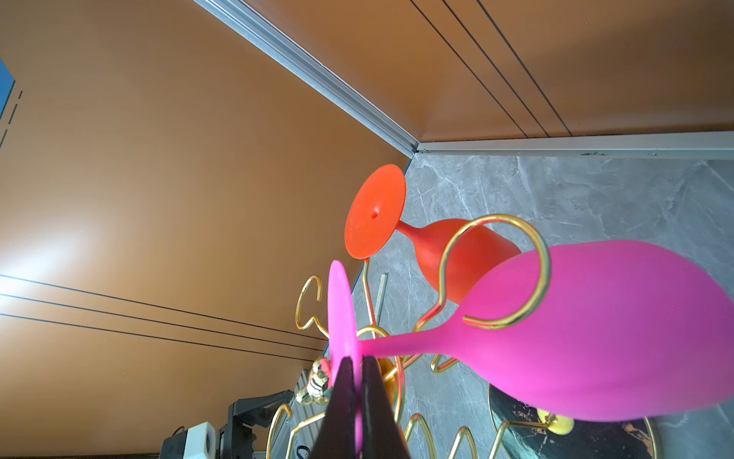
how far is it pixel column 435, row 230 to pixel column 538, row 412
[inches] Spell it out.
ten inches
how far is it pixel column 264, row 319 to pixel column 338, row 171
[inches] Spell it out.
seventeen inches
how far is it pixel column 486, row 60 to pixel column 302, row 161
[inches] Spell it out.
eighteen inches
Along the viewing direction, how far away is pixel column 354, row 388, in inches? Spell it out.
three inches
